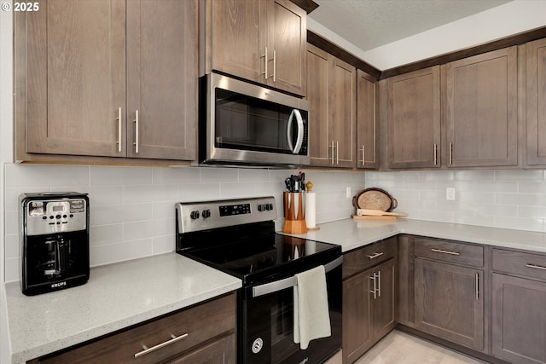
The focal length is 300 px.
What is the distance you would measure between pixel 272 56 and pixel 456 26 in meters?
2.05

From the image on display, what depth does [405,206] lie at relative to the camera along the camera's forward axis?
2.97 m

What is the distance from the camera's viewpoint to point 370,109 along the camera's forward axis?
2709 millimetres

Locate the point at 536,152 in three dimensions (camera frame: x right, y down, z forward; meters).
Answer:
(1.81, -0.20, 2.03)

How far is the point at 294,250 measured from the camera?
1.65 meters

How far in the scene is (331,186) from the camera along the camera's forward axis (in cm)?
277

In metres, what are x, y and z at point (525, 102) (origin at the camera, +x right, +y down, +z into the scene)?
(1.76, -0.55, 2.07)

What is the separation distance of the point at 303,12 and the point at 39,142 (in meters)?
1.63

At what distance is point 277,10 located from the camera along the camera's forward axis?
67.6 inches

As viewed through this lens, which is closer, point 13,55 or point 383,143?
point 13,55

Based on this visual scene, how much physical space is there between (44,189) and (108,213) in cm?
28

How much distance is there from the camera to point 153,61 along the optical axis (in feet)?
4.20

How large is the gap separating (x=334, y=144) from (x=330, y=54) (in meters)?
0.67

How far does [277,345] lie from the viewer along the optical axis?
1.37m

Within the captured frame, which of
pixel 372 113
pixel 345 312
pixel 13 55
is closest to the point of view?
pixel 13 55

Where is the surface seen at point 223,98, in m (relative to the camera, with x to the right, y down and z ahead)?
(-0.24, -0.40, 1.42)

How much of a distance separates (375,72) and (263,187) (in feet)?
5.15

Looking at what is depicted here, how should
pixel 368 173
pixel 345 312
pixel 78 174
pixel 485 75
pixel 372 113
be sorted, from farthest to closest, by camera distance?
pixel 368 173 > pixel 372 113 > pixel 485 75 > pixel 345 312 > pixel 78 174

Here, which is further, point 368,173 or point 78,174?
point 368,173

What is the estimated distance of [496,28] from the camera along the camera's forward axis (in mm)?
2455

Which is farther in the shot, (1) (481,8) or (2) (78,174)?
(1) (481,8)

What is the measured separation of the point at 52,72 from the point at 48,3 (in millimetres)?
234

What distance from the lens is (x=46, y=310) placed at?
939 mm
